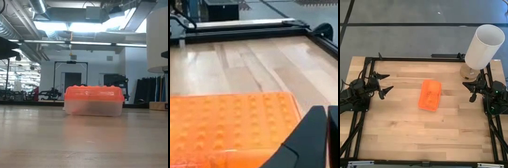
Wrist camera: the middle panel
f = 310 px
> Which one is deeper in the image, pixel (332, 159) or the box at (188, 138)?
The box at (188, 138), by depth.
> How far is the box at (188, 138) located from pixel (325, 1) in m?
The distance is about 4.568 m.
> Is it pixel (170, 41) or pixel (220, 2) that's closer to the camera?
It looks like pixel (170, 41) is nearer.
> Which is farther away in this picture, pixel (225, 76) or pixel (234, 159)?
Pixel (225, 76) is further.
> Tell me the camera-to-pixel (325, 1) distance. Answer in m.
About 4.515 m.
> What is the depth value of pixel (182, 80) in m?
Its depth is about 0.565 m.
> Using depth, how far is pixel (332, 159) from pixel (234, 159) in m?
0.180 m or so.
